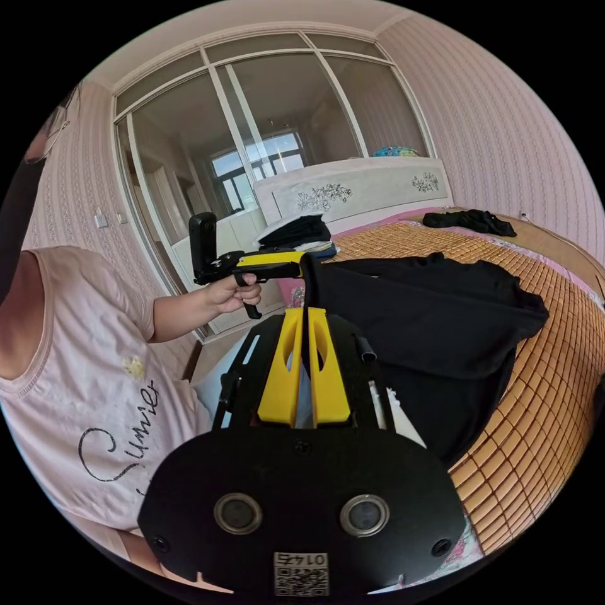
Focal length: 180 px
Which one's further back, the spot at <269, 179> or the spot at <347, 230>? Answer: the spot at <347, 230>
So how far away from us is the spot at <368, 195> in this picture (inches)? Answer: 44.6 inches or so.
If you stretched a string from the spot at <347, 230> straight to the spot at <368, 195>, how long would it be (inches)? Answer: About 13.4 inches apart.
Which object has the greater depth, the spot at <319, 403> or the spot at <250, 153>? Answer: My answer is the spot at <250, 153>.
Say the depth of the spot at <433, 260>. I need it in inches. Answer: Its depth is about 19.6 inches.
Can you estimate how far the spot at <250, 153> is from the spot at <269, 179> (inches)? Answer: Straight line: 12.9 inches.
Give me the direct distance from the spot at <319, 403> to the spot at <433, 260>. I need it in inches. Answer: Around 25.6 inches.
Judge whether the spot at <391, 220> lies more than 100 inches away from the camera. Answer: No.
